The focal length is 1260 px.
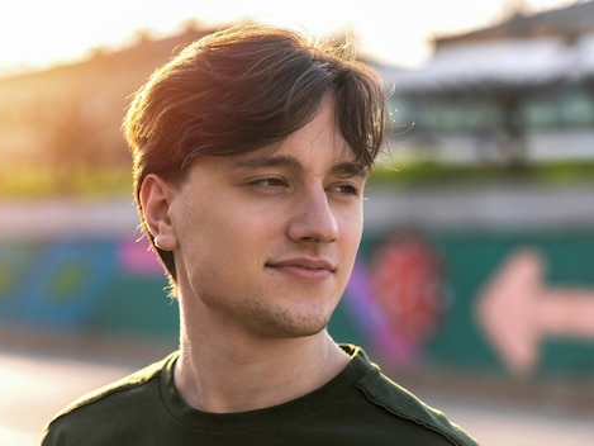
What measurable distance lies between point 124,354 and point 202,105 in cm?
2002

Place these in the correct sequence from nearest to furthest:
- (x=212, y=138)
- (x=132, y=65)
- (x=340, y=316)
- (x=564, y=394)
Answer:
(x=212, y=138) < (x=564, y=394) < (x=340, y=316) < (x=132, y=65)

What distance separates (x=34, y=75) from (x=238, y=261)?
32200 mm

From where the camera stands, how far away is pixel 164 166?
2.84 metres

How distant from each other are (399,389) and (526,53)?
721 inches

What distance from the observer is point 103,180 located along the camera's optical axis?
2755 cm

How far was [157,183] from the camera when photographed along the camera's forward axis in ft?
9.48

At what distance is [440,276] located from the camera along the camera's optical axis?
1697 centimetres

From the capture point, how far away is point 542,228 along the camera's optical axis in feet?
53.6

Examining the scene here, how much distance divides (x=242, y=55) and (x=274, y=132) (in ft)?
0.73

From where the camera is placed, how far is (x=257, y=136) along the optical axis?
2.61 meters

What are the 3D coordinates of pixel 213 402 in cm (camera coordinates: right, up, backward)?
(-19, -40, -283)

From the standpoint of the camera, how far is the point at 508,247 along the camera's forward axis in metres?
16.5

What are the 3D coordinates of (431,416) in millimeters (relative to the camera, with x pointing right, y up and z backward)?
(275, -396, -2585)

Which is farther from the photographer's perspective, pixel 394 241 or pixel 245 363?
pixel 394 241

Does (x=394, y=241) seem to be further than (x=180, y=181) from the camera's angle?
Yes

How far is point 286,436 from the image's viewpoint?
104 inches

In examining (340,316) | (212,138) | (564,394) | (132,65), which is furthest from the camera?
(132,65)

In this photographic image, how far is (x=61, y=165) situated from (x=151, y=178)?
27.5 metres

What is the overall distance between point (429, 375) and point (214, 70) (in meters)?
14.6

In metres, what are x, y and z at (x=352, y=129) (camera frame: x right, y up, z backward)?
(0.12, 0.20, -2.69)

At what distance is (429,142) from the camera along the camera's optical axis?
76.0 feet
